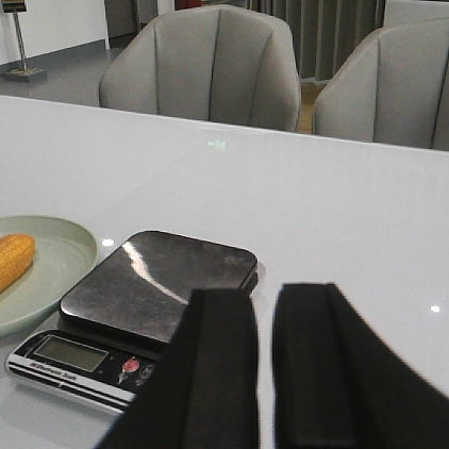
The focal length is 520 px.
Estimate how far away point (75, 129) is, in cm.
95.3
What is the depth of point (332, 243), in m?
0.602
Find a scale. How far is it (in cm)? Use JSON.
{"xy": [93, 353], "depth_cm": 40.8}
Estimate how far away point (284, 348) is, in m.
0.092
